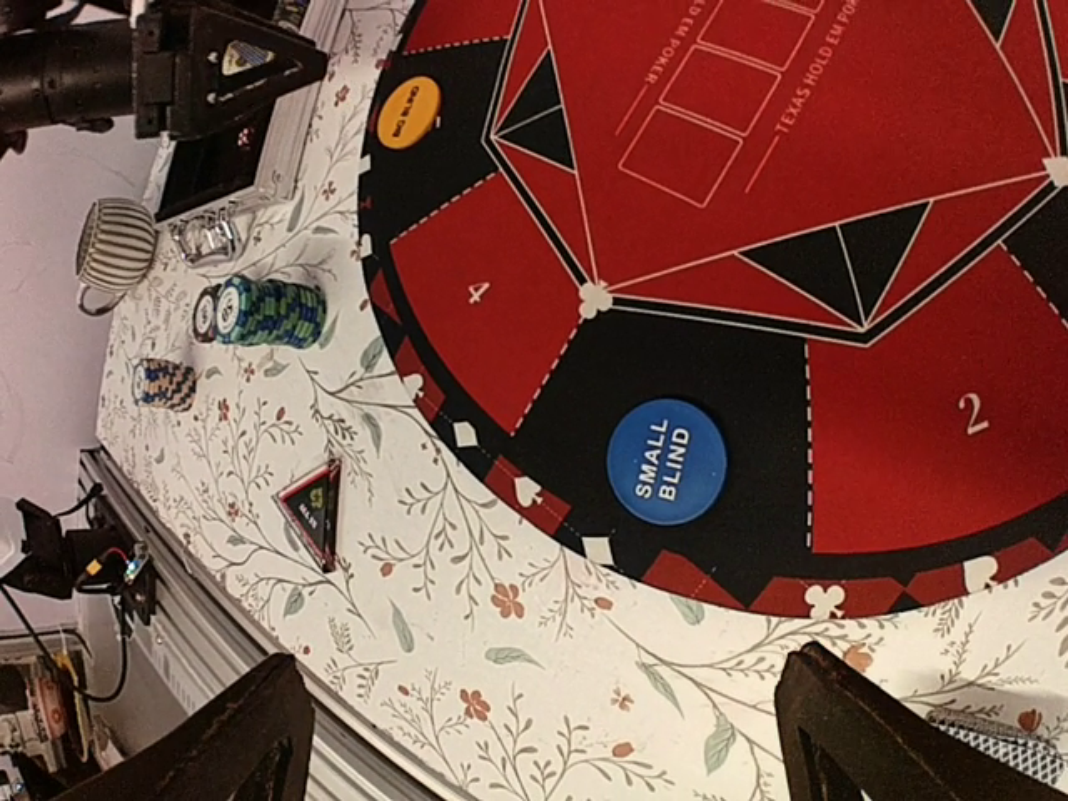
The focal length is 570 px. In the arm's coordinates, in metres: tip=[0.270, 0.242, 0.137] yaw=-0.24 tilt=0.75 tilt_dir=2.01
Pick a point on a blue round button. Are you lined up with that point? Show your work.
Blue round button: at (664, 449)
Going straight down, the gripper lands at: (714, 564)
Gap right in the image ≈ -0.018 m
Gap up in the image ≈ 0.045 m
Image right, in the arm's axes = (cos(yaw), sin(yaw)) = (cos(-0.24), sin(-0.24)) = (0.971, -0.238)
Image up, in the arm's axes = (-sin(yaw), cos(yaw)) = (0.238, 0.971)
Move = gap right · image right + gap up · image up = -0.018 · (0.971, -0.238) + 0.045 · (0.238, 0.971) = (-0.007, 0.048) m
Goal = tip + move = (0.270, 0.242) + (-0.007, 0.048) = (0.263, 0.290) m
Distance to move = √((-0.007)² + 0.048²) = 0.049 m
Lined up (within 0.02 m)? 0.049 ≥ 0.02, so no
